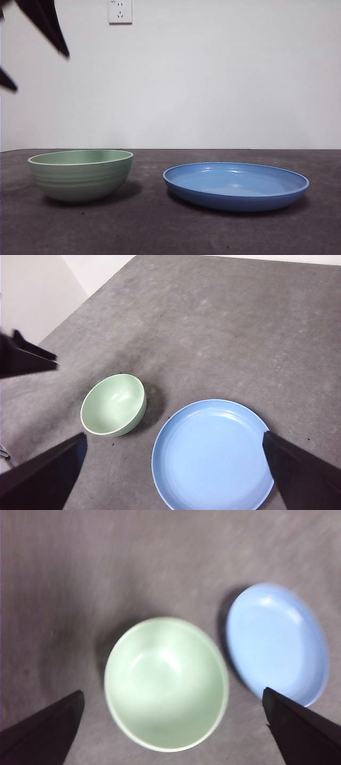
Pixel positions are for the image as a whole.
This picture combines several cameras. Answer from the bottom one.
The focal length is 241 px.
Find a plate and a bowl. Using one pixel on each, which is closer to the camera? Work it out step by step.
Plate: at (277, 643), depth ≈ 40.0 cm
Bowl: at (166, 684), depth ≈ 30.4 cm
Depths: 30.4 < 40.0
Closer: bowl
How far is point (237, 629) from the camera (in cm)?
36.9
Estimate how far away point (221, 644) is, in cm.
36.0
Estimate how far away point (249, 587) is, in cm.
42.1
